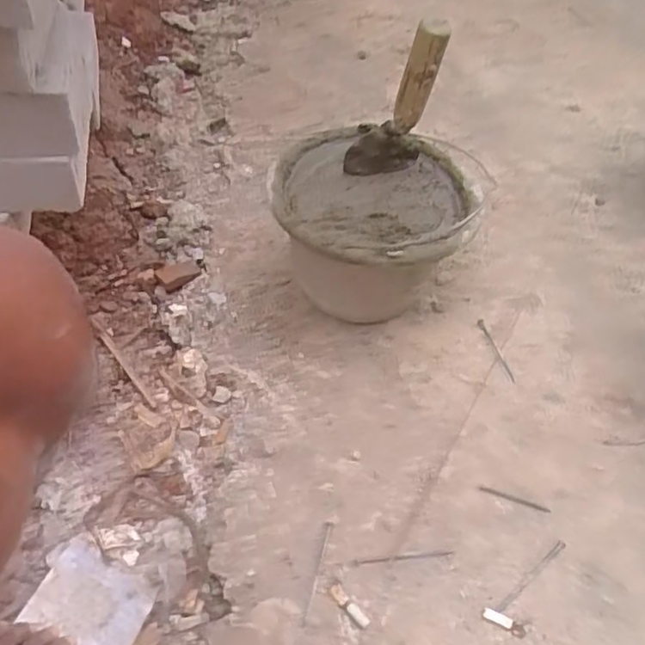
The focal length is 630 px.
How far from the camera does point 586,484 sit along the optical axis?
2.261 feet

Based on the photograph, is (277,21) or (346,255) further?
(277,21)

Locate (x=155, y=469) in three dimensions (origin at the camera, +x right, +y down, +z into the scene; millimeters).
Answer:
(-183, 162, 691)

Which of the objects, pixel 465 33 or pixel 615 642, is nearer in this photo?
pixel 615 642

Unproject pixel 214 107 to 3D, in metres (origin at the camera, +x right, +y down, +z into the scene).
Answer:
(-0.188, -0.374, 1.100)

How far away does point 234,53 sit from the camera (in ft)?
3.983

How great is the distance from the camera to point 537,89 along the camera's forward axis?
123.5 cm

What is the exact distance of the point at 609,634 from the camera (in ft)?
1.943

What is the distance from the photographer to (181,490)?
686 mm

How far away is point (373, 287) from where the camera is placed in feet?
2.501

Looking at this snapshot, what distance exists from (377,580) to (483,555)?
4.39 inches

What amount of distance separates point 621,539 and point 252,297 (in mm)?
515

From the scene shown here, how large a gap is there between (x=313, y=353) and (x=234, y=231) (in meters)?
0.235

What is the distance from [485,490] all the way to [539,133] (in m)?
0.722

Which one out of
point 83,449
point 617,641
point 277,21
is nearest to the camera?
point 617,641

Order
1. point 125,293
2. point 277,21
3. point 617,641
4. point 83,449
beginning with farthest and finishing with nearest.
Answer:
point 277,21 → point 125,293 → point 83,449 → point 617,641

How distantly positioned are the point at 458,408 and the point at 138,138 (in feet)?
2.109

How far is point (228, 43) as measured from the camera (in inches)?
48.19

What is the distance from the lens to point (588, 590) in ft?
2.018

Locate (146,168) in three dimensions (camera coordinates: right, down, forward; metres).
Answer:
(-0.271, -0.237, 0.971)

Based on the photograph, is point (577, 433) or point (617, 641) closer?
point (617, 641)

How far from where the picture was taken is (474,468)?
2.297 feet

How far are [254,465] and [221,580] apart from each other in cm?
12.4
